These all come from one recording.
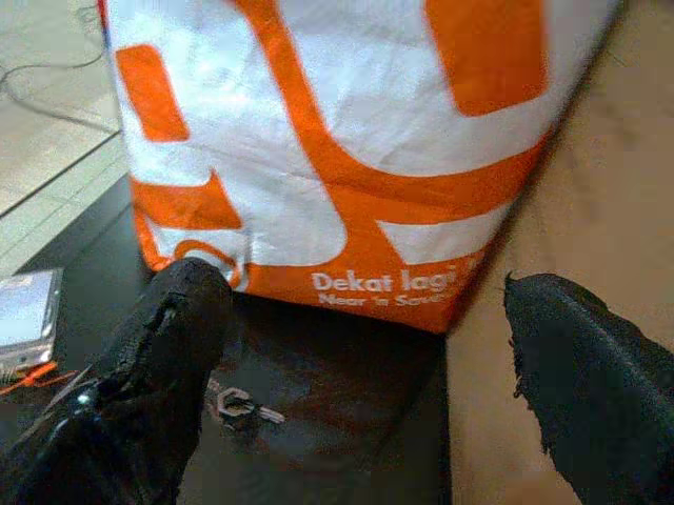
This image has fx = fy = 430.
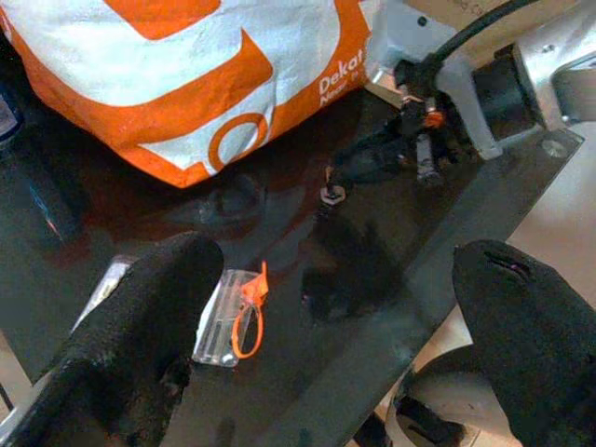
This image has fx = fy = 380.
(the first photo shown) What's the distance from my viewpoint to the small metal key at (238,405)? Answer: 26.5 cm.
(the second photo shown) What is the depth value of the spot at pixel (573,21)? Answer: 17.7 cm.
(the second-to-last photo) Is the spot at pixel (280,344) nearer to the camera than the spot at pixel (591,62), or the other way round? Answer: The spot at pixel (591,62).
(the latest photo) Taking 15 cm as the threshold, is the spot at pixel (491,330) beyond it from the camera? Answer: No.
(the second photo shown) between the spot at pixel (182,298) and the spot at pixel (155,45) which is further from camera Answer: The spot at pixel (155,45).
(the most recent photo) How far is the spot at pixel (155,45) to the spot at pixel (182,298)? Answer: 18.1 cm.
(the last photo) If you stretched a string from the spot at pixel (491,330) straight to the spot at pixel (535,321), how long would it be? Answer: 1.3 cm.
